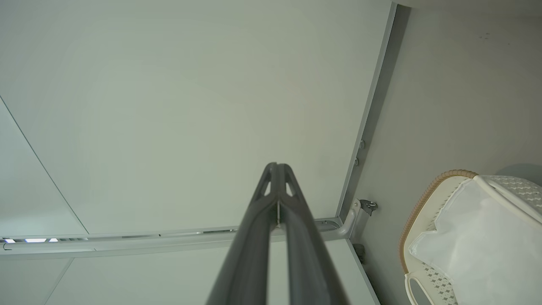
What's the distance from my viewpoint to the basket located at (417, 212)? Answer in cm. 42.9
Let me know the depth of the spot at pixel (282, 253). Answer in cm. 82.8
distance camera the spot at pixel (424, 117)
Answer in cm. 57.4
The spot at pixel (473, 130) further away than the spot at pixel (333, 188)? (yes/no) No
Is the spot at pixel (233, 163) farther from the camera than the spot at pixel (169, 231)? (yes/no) No
